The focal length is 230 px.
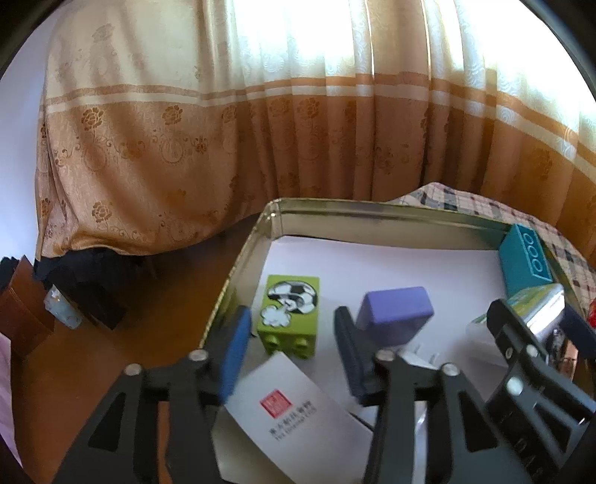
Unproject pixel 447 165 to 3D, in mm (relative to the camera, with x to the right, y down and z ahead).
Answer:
(386, -220, 434)

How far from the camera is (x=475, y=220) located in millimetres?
157

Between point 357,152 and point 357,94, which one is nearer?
point 357,94

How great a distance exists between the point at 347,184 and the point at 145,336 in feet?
3.357

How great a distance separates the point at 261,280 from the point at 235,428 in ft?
0.347

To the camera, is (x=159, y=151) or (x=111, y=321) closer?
(x=159, y=151)

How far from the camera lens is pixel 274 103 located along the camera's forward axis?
75.0cm

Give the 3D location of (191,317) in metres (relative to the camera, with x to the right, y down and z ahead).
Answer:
(-0.428, 0.264, 0.884)

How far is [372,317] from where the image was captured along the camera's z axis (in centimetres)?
10.5

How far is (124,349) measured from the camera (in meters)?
0.755

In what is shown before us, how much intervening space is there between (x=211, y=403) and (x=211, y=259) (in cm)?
111.8

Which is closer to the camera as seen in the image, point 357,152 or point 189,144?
point 357,152

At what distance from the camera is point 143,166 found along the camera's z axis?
0.648 meters

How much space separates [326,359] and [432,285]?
10.5cm

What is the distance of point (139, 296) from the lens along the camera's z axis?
939 millimetres

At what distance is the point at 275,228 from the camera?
0.190 meters

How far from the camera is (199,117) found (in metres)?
0.766

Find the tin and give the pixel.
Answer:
(373, 215)
